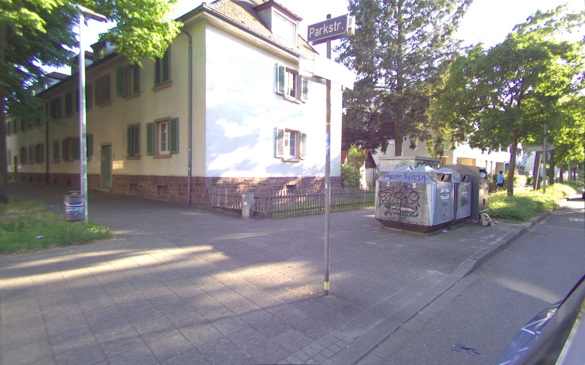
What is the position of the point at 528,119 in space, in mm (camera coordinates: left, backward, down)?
(-12860, -16197, -3081)

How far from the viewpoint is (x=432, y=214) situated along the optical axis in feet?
22.9

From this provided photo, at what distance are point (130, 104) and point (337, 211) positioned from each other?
35.3 feet

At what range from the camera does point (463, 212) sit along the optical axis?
8449 mm

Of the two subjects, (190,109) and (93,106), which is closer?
(190,109)

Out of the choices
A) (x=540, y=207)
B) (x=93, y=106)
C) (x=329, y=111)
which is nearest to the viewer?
(x=329, y=111)

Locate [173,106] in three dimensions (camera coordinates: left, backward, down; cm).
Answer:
(454, -1196, -275)

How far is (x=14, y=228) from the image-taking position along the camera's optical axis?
19.9 feet

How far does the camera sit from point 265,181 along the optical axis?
42.9ft

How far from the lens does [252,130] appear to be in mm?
12450

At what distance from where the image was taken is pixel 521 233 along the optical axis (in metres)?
7.93

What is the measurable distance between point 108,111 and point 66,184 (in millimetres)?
7491

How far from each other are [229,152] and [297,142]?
4.52 meters

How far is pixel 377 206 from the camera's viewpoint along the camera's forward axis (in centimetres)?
797

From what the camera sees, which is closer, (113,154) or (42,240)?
(42,240)

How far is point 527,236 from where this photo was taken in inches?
310

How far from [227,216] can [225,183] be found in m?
2.63

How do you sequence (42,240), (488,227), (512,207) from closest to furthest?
(42,240) → (488,227) → (512,207)

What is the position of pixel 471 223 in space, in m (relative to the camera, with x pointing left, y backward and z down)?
(-5.41, -8.97, 1.28)

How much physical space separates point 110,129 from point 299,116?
32.0 ft

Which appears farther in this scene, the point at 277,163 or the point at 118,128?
the point at 118,128

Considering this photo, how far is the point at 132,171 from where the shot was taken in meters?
14.1

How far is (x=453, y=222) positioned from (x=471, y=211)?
1200mm
